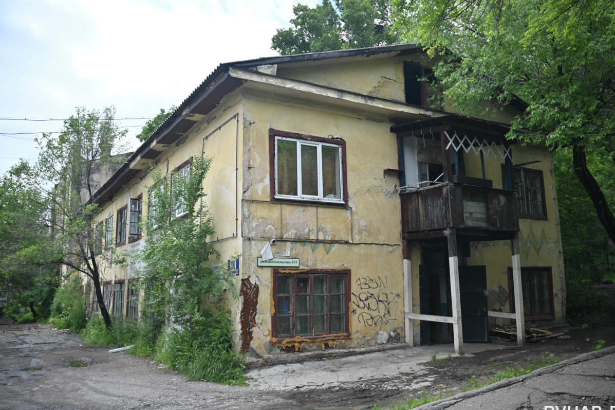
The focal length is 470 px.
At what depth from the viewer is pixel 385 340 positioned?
10681 mm

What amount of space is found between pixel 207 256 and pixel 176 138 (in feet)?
15.5

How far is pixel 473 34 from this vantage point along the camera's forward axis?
12253 millimetres

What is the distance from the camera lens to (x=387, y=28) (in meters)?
25.1

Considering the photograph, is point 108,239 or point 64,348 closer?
point 64,348

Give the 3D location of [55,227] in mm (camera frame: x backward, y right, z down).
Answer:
(-16067, -8662, 759)

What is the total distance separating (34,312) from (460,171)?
2608 centimetres

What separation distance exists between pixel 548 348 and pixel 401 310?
3344 millimetres

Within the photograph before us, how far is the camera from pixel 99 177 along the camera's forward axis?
28256 millimetres

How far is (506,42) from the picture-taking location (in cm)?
1135

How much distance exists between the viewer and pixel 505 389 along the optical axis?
5.82 metres

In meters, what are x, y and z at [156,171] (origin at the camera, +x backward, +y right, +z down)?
(-11.21, -3.62, -0.80)

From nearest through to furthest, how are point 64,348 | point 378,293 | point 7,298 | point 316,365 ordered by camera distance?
point 316,365 < point 378,293 < point 64,348 < point 7,298

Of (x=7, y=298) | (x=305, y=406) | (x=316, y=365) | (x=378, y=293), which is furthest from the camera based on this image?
(x=7, y=298)

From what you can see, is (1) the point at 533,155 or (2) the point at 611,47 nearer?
(2) the point at 611,47

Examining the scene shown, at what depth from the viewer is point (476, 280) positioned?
1168 centimetres

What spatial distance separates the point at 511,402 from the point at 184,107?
9.11 metres

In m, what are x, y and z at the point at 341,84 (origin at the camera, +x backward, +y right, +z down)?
(-11.29, 0.82, -2.92)

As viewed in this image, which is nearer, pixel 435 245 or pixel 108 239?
pixel 435 245

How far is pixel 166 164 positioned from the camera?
14.3 metres

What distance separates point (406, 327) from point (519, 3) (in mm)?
8186

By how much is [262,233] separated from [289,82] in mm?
3218

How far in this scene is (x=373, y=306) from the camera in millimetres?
10626
